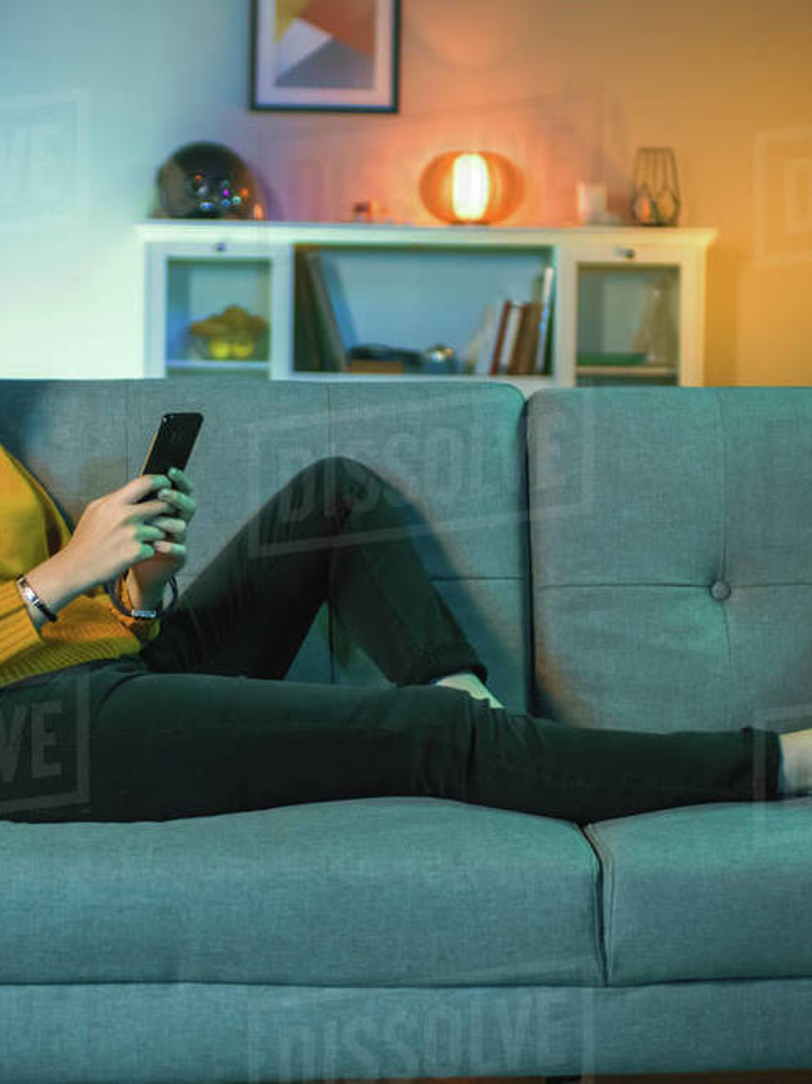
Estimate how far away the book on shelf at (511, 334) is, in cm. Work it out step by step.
Edge pixels: (520, 302), (497, 375)
Real span: about 22.7 cm
Span in pixels = sqrt((520 - 497)^2 + (375 - 302)^2) = 77 px
Focal length: about 1620 px
Depth = focal length * real span / span in pixels = 1620 * 22.7 / 77 = 477.6 cm
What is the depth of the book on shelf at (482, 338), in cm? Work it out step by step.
Edge pixels: (491, 302), (473, 375)
Real span: about 22.3 cm
Span in pixels = sqrt((491 - 473)^2 + (375 - 302)^2) = 75 px
Depth = focal length * real span / span in pixels = 1620 * 22.3 / 75 = 481.7 cm
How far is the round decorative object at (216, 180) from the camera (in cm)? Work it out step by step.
Edge pixels: (155, 194), (263, 194)
Real span: about 31.7 cm
Span in pixels = 263 - 155 = 108 px
Depth = focal length * real span / span in pixels = 1620 * 31.7 / 108 = 475.5 cm
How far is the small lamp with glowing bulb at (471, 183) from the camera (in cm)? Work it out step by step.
Edge pixels: (419, 187), (521, 187)
Real span: about 30.5 cm
Span in pixels = 521 - 419 = 102 px
Depth = focal length * real span / span in pixels = 1620 * 30.5 / 102 = 484.4 cm
